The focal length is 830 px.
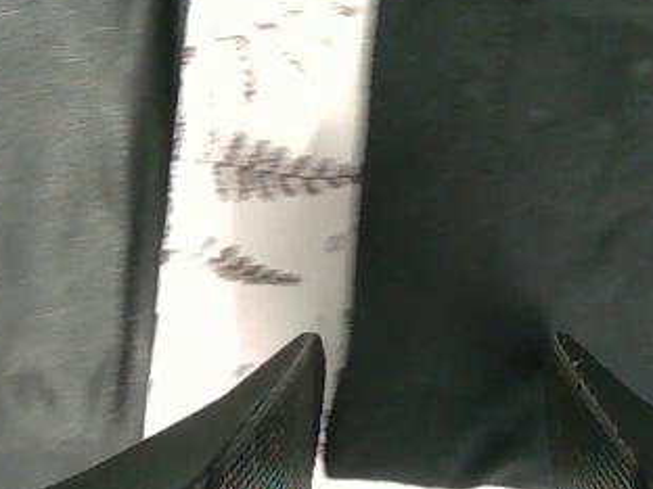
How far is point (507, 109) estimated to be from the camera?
0.447 ft

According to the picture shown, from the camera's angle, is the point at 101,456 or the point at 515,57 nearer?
the point at 515,57

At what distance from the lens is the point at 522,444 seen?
15.5 cm

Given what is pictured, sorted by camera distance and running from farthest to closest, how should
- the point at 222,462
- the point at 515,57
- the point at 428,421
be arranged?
the point at 428,421
the point at 515,57
the point at 222,462

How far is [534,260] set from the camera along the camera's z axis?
0.146m

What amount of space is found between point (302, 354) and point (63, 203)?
0.156 feet

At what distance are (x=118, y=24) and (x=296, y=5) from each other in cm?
2.8

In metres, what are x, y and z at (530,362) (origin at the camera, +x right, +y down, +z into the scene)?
(0.038, 0.022, 0.152)

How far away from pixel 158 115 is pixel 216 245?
2.4cm

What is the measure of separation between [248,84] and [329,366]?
5.3cm

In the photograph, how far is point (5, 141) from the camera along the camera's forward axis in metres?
0.141

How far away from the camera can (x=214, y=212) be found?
0.145m

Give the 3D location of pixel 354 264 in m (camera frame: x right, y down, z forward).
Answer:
(0.005, 0.004, 0.147)

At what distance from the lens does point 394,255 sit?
0.476 ft

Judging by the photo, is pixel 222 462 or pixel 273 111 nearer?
pixel 222 462

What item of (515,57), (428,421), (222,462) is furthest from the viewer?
(428,421)

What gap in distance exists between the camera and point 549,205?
0.470 feet

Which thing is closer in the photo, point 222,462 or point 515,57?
point 222,462

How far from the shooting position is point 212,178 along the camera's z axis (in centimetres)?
14.3

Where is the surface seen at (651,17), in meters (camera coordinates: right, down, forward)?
(0.053, -0.037, 0.128)

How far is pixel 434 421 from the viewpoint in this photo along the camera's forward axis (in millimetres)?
154

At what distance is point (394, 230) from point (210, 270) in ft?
0.108
